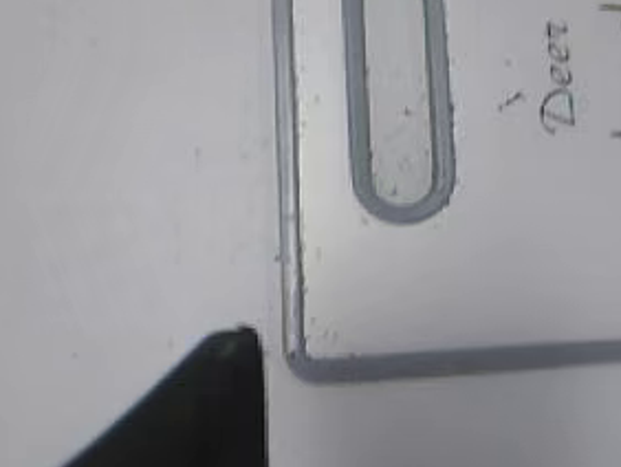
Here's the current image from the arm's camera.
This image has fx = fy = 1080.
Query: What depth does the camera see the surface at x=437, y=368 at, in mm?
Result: 406 mm.
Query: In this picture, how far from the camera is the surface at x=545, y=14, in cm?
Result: 41.2 cm.
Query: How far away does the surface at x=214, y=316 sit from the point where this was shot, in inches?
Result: 16.4 in.
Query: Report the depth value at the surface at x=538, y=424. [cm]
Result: 40.7 cm.
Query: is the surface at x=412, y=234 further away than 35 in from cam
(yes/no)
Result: No.
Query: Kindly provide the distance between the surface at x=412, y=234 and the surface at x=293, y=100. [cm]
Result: 6.9 cm.
